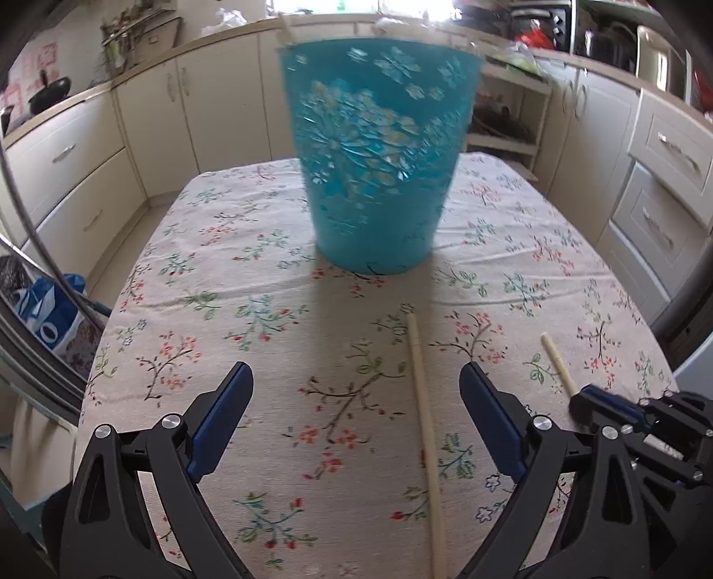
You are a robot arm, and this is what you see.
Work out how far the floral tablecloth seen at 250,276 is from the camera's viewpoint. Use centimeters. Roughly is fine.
20 cm
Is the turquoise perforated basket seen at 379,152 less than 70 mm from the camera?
no
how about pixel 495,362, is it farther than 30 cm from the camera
no
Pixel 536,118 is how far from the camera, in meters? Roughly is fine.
0.78 m
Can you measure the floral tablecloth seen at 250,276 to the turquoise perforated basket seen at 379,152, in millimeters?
135 mm
